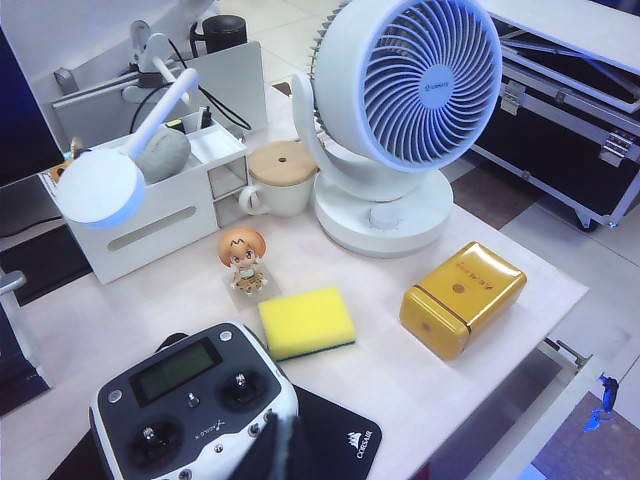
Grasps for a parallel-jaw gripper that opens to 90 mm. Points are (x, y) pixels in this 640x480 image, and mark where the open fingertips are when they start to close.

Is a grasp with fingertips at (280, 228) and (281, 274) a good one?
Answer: No

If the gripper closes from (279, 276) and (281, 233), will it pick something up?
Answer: No

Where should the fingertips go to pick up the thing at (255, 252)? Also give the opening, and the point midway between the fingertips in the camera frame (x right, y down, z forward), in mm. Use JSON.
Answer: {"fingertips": [[207, 252], [277, 253]], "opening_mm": 85, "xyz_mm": [-105, 15, 554]}

